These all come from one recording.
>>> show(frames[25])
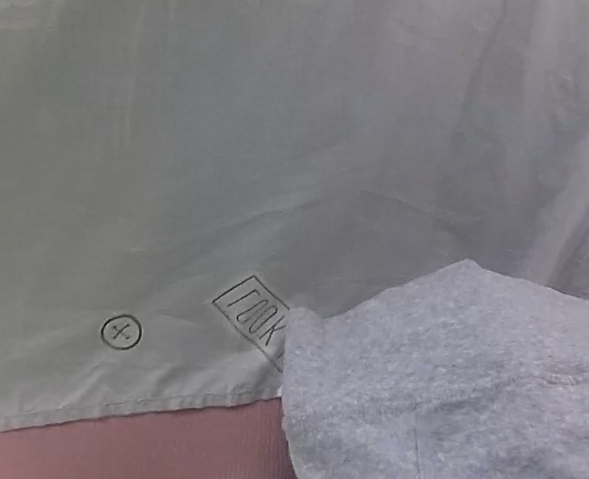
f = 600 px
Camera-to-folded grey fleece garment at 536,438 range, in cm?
It's 23.6 centimeters away.
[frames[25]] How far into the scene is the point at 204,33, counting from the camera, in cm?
35.5 centimeters.
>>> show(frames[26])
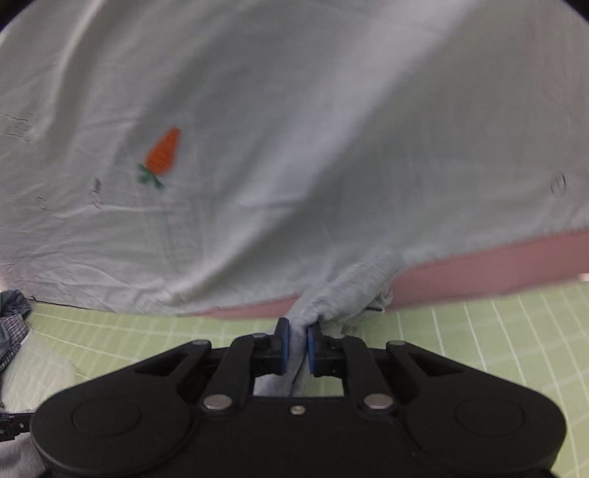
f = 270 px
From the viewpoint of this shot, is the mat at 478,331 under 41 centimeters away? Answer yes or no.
yes
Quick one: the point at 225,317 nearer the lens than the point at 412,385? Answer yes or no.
no
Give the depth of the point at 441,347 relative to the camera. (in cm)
I'd estimate 23.4 centimeters.
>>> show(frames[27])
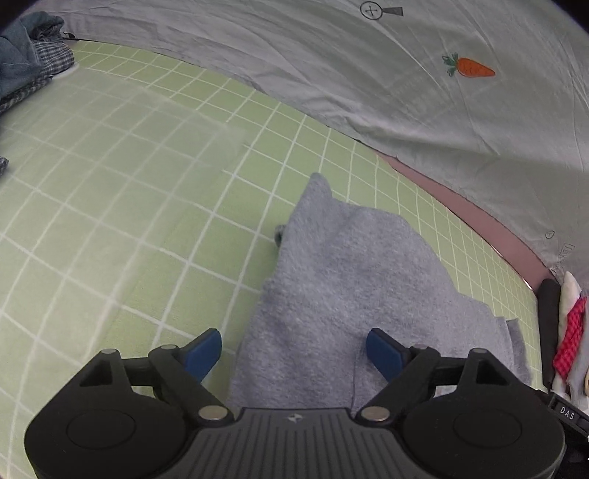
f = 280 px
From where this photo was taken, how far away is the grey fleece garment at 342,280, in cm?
Roughly 16.3 centimeters.
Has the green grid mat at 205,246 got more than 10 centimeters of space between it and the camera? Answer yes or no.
yes
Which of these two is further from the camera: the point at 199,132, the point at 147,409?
Looks like the point at 199,132.
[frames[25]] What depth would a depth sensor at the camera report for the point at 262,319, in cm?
Depth: 45.1 centimeters.
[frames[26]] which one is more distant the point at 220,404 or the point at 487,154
The point at 487,154 is more distant.
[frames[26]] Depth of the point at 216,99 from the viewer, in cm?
Roughly 19.5 centimeters from the viewpoint.
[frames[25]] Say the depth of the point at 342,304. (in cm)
46.6 centimeters or so.
